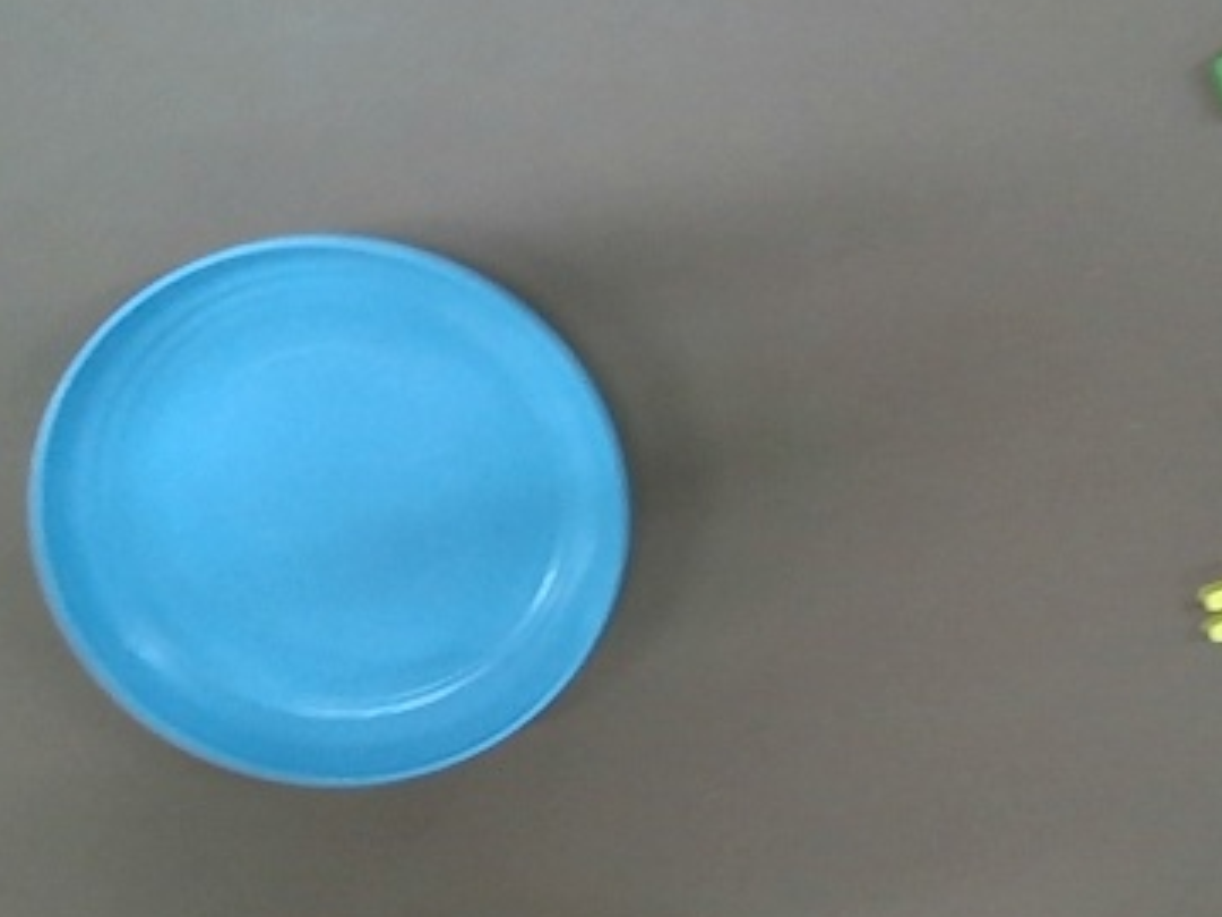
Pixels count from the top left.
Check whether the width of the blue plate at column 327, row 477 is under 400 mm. yes
